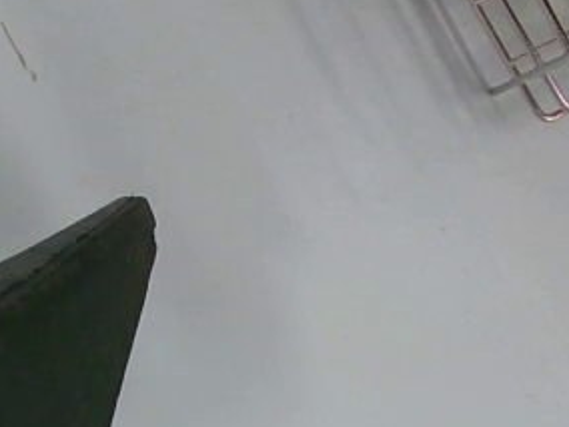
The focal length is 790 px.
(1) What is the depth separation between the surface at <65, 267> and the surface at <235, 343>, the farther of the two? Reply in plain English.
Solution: 0.187 m farther.
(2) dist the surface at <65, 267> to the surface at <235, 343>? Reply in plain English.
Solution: The distance is about 0.192 m.
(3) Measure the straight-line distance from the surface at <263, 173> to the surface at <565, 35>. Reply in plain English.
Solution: approx 0.146 m
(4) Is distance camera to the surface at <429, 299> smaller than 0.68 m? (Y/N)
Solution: Y
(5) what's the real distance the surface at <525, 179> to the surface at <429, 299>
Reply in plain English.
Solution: approx 0.070 m
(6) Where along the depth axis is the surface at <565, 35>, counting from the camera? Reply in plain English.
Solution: Somewhere near 0.327 m.
